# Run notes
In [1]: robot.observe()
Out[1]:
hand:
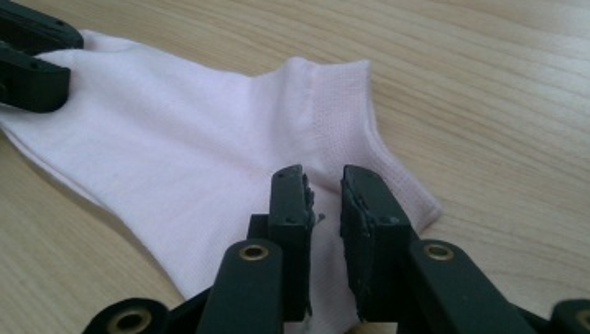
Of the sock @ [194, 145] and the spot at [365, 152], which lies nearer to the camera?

spot at [365, 152]

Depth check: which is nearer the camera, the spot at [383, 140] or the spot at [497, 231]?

spot at [497, 231]

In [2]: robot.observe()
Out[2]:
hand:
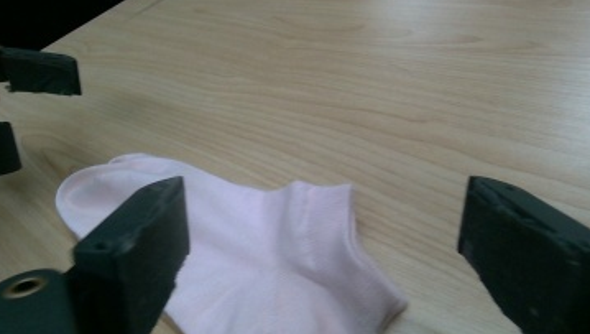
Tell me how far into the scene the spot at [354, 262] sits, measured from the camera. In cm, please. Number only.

14.4

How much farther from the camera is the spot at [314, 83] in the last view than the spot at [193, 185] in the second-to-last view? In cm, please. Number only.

14.7

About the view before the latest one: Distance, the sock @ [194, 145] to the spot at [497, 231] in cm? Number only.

10.0

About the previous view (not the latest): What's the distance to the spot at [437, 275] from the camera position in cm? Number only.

6.1

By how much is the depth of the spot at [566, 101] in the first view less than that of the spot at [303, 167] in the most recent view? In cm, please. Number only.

7.9

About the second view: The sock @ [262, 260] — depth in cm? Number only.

16.2

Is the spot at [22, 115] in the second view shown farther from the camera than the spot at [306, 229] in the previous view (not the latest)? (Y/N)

Y

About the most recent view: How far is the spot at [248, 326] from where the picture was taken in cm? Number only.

14.1

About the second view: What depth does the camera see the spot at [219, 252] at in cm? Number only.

17.0

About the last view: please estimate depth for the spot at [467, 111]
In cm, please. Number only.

20.6

